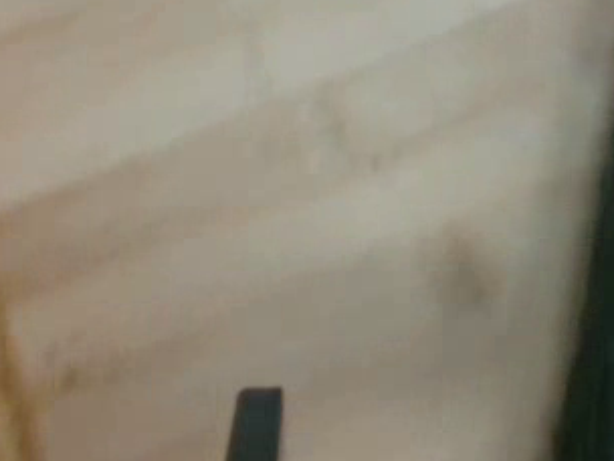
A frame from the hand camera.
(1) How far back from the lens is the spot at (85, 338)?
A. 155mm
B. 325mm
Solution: B
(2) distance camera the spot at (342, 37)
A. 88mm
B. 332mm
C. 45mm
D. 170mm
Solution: B
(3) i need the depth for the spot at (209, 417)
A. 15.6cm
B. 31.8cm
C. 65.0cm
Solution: B
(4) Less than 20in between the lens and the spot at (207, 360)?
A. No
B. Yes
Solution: B
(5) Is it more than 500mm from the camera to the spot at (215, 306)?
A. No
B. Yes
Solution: A
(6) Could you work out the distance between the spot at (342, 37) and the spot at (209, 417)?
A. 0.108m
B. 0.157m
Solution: A
